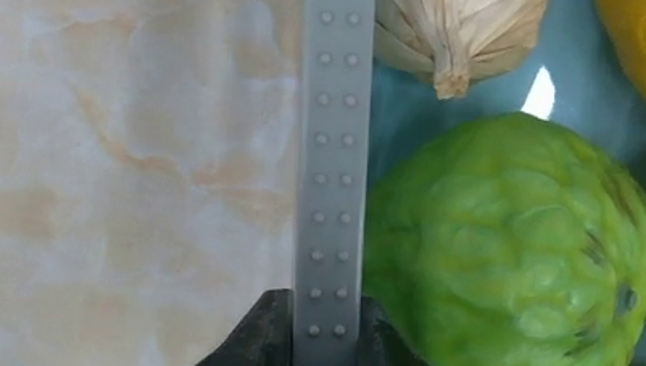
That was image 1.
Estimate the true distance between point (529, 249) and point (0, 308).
roughly 14.4 cm
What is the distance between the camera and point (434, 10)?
Looks like 15.0 cm.
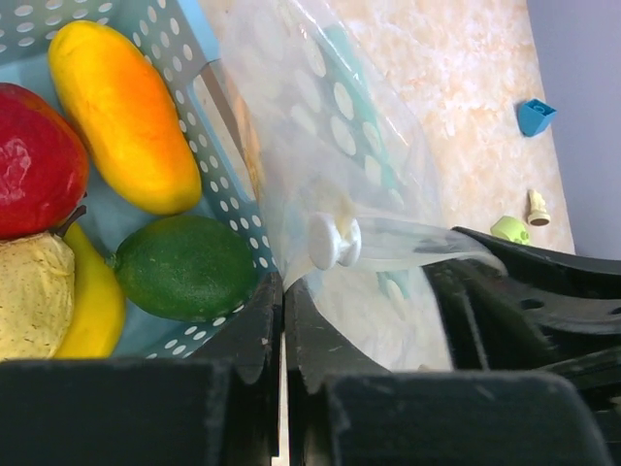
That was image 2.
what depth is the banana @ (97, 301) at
It's 22.6 cm away.
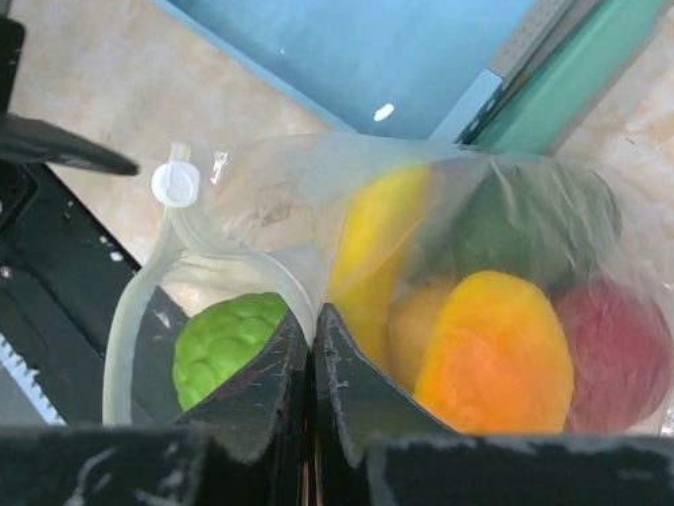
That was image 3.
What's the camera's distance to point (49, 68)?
It's roughly 47.2 cm from the lens.
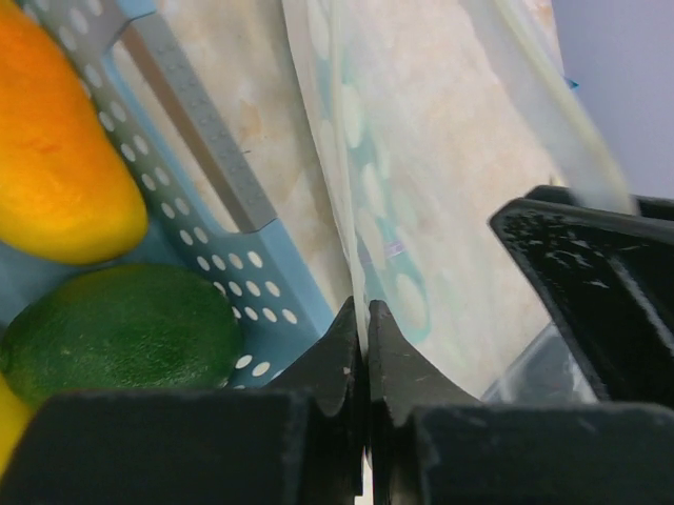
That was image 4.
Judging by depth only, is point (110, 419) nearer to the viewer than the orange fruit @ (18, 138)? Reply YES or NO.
YES.
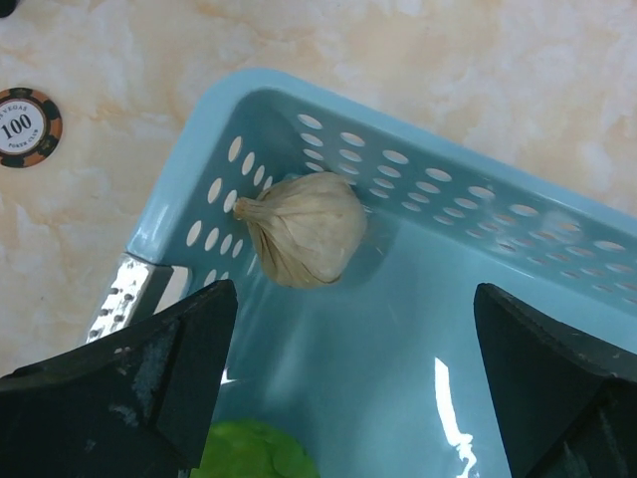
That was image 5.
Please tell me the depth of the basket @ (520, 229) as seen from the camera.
Close to 15.2 cm.
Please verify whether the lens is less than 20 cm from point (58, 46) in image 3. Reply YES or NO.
NO.
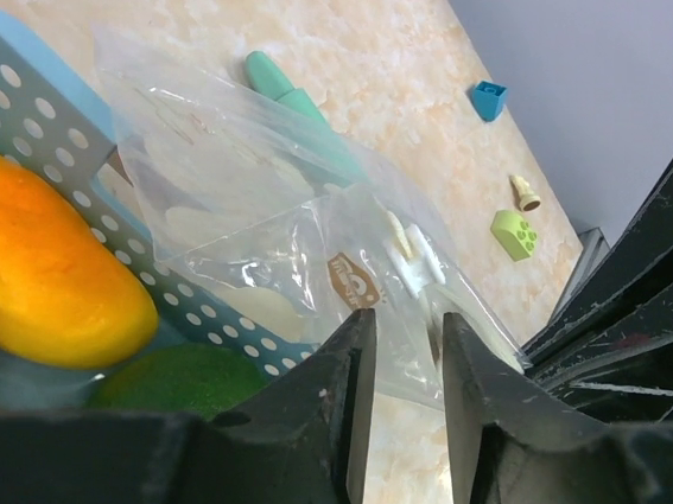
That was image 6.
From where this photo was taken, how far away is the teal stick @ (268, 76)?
Approximately 36.0 cm.
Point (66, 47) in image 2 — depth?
Maybe 21.0 cm.
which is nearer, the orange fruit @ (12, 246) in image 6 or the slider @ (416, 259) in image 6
Pretty sure it's the slider.
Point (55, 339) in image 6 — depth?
Maybe 20.9 cm.
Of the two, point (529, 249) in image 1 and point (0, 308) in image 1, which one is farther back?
That would be point (0, 308) in image 1.
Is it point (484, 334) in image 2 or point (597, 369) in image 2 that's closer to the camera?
Point (597, 369) in image 2 sits closer.
